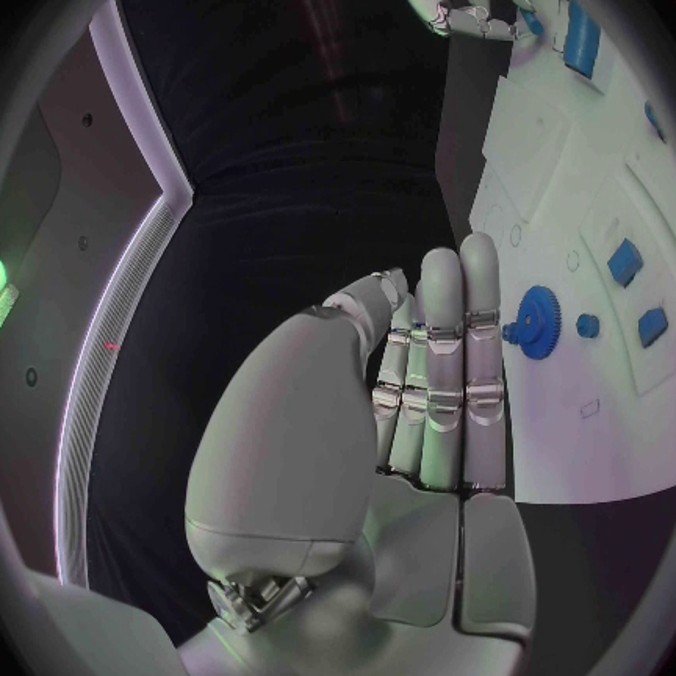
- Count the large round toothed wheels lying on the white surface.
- There is one large round toothed wheel on the white surface.
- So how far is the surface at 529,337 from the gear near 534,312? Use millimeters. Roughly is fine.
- 20 millimeters
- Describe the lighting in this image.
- Dim, with a faint purple and green tint.
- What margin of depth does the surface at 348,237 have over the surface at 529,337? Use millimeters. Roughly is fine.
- 739 millimeters
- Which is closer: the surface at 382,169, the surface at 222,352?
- the surface at 222,352
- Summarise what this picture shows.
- A grey robotic hand is held open beside a white work surface with several blue parts on it, against a dark background.
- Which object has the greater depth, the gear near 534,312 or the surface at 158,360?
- the surface at 158,360
